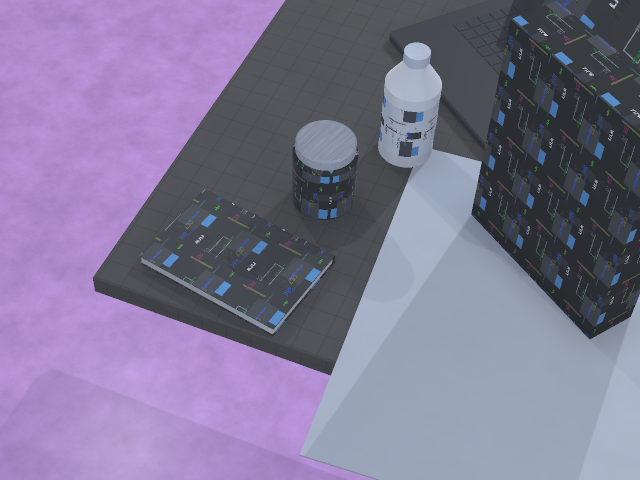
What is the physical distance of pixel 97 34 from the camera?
8.427 feet

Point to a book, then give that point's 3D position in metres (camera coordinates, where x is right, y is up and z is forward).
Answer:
(238, 261), at (-0.089, -0.023, 1.254)

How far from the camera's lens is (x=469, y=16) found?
5.066 feet

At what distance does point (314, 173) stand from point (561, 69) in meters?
0.307

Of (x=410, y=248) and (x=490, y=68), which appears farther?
(x=490, y=68)

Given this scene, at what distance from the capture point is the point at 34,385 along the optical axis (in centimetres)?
196.2

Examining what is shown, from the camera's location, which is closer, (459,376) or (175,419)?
(459,376)

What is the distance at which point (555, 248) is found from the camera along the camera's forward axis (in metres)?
1.202

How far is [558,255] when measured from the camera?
1.202 meters

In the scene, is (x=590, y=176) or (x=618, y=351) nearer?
(x=590, y=176)

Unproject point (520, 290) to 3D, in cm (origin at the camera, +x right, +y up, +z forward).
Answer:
(21.9, -5.5, 125.6)

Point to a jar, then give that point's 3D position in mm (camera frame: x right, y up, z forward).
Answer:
(324, 170), at (5, 76, 1250)

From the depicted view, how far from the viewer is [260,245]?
1270 millimetres

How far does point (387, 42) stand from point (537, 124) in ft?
1.410

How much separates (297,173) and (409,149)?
15.4 cm

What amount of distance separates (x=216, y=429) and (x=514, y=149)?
0.913m

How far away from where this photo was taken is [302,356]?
1203 mm

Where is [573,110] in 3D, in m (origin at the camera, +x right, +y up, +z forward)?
(0.239, 0.122, 1.082)

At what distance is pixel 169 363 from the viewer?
200.1cm
